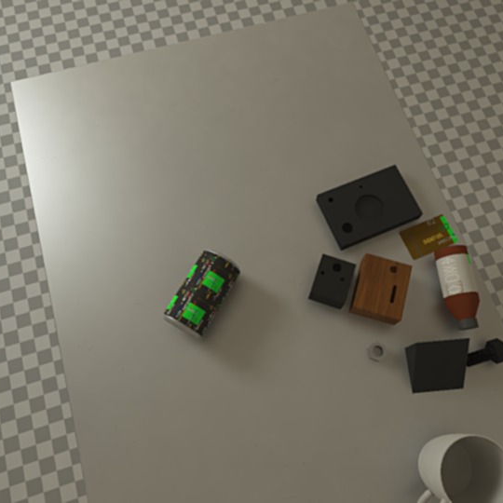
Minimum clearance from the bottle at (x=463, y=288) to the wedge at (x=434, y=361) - 0.018 m
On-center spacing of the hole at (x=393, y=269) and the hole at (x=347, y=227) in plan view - 0.099 m
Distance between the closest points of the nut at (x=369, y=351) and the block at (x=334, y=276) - 0.071 m
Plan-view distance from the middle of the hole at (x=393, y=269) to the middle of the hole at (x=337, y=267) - 0.087 m
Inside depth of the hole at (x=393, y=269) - 0.007 m
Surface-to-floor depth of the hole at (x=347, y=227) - 0.012 m
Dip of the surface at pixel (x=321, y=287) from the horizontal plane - 0°
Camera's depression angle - 72°
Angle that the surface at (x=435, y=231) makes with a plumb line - 90°
